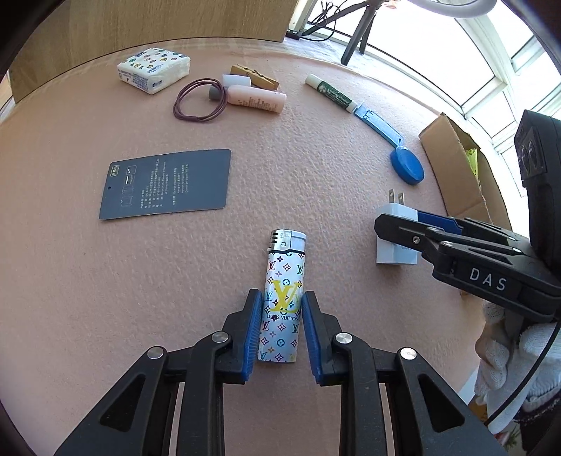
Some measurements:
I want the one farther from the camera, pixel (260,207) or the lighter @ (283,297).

Pixel (260,207)

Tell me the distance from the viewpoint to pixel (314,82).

Roughly 0.221 metres

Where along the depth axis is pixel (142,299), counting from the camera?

Roughly 0.111 metres

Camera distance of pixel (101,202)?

Roughly 0.116 metres

